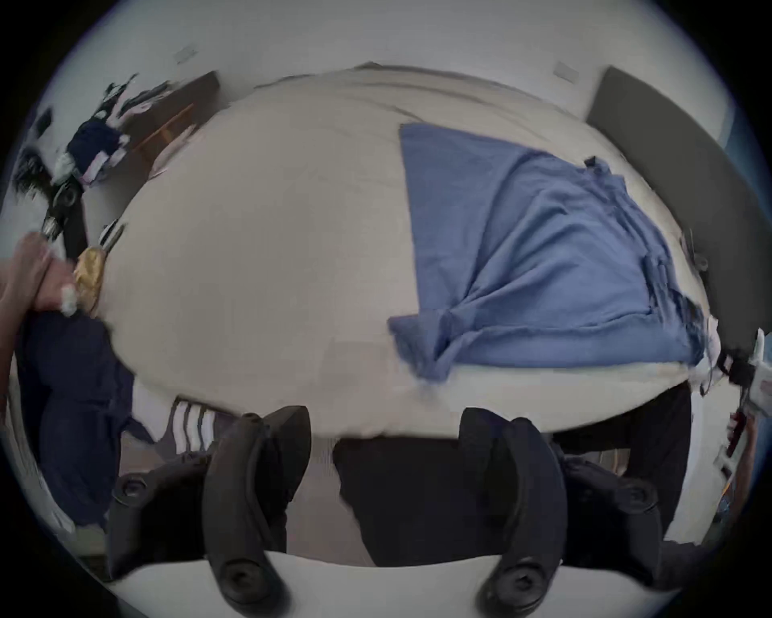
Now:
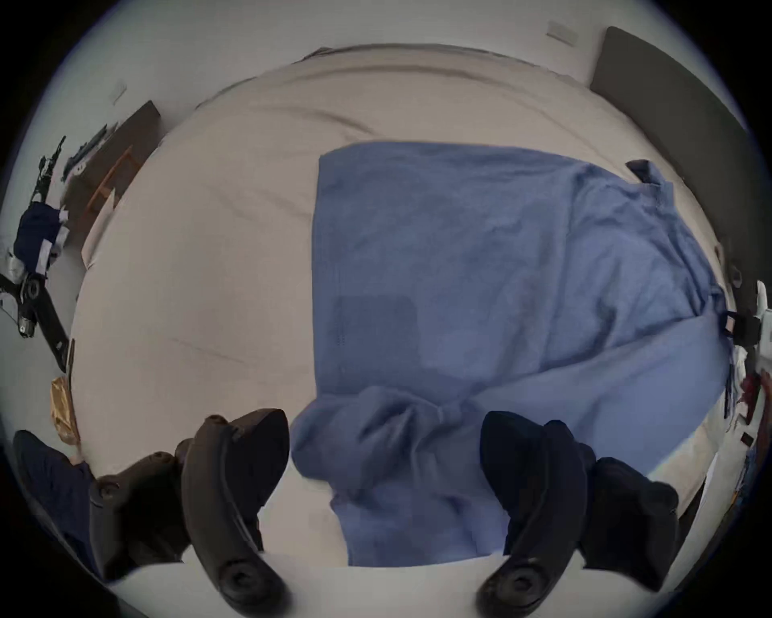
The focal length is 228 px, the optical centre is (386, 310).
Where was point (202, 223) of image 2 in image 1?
[328, 138]
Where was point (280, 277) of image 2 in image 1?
[391, 159]
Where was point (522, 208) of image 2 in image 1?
[502, 160]
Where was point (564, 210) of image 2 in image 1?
[525, 166]
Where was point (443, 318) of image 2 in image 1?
[466, 179]
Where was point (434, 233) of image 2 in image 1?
[461, 158]
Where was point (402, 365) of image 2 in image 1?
[450, 187]
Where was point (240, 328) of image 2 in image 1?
[367, 171]
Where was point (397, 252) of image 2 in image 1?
[446, 160]
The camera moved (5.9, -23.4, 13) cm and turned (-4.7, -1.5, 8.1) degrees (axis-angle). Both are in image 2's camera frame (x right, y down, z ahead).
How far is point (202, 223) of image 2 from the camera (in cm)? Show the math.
In image 1: (328, 138)
Lens distortion: too large to triangulate
Depth by eye: about 19.1 cm
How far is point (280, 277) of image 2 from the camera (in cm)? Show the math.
In image 1: (391, 159)
Lens distortion: too large to triangulate
Depth by eye: about 15.7 cm
